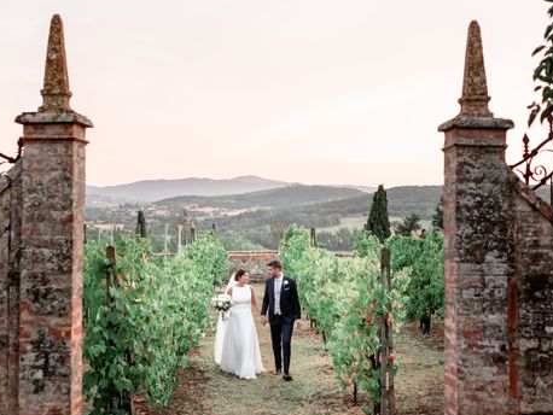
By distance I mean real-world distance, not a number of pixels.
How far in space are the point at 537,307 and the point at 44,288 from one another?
15.0 feet

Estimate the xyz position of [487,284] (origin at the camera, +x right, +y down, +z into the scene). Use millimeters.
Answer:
(1943, 708, 5972)

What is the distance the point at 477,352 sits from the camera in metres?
5.95

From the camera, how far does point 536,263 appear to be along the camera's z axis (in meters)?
6.06

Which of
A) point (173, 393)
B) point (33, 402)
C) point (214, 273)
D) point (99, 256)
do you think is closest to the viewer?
point (33, 402)

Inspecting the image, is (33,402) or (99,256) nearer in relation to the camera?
(33,402)

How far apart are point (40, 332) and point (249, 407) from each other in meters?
4.45

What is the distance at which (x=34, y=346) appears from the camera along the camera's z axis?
574 cm

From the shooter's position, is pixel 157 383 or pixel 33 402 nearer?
pixel 33 402

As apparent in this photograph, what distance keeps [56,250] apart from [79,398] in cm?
150

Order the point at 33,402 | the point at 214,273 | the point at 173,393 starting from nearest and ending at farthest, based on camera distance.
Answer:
the point at 33,402, the point at 173,393, the point at 214,273

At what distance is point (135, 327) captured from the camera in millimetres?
7904

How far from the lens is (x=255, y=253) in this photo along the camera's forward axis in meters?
37.7

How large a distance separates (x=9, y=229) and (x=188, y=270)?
29.6ft

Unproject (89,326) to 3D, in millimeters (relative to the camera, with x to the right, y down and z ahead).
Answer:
(-2241, 1429, 7579)

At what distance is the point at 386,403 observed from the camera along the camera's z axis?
7817 millimetres

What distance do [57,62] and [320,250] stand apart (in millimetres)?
14677

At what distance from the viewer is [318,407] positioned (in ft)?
31.3

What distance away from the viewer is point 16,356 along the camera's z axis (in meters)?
5.80

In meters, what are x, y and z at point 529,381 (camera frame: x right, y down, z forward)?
(2.35, 1.62, 6.04)

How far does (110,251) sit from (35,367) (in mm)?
1999

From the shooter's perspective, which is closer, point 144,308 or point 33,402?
point 33,402

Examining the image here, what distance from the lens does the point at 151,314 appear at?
825 cm
